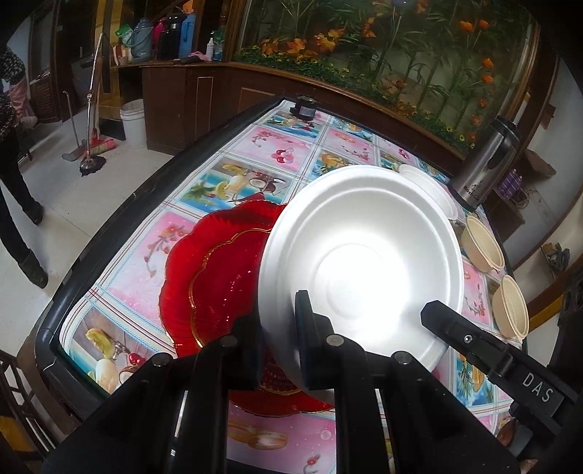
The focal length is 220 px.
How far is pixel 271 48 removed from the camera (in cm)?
99.3

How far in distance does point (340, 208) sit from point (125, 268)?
0.219 m

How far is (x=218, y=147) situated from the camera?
14.54 inches

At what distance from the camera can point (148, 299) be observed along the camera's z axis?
18.8cm

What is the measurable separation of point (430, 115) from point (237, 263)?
1488 millimetres

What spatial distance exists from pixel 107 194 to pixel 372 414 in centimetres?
167.8

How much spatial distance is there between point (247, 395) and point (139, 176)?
164.7 centimetres

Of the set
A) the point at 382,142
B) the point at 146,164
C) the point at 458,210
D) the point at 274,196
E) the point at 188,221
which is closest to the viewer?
the point at 188,221

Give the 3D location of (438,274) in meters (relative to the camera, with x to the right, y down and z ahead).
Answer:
(0.109, 0.024, 0.126)

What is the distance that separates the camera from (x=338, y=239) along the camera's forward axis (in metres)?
0.141

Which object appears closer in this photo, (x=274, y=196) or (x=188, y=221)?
(x=188, y=221)

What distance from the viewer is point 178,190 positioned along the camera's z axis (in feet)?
0.936

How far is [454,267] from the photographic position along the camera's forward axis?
4.55 inches

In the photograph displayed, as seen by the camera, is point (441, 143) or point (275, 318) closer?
point (275, 318)

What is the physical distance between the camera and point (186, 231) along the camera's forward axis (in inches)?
9.75

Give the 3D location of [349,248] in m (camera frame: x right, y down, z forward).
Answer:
(0.046, 0.006, 0.145)

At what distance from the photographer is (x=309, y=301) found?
0.104m

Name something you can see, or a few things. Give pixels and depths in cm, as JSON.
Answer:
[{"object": "white foam plate", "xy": [364, 255], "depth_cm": 14.7}]
